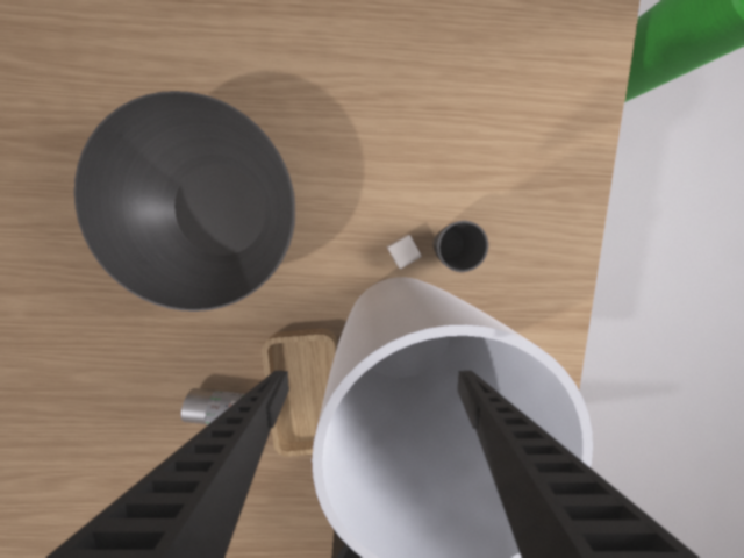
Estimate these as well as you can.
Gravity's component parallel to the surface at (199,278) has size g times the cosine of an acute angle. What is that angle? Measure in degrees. 40
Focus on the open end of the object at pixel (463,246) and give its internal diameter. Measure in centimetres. 4.2
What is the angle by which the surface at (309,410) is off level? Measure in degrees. 0
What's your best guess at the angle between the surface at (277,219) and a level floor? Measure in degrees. 46
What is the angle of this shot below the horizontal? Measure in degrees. 81
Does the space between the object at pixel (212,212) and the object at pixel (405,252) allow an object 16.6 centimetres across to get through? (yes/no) no
